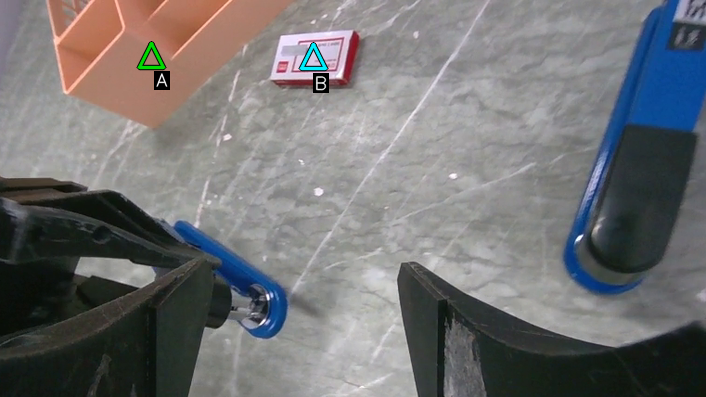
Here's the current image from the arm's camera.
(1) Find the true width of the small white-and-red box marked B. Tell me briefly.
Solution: 4.3 centimetres, roughly.
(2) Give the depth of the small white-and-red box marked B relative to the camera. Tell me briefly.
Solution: 31.2 centimetres, roughly.
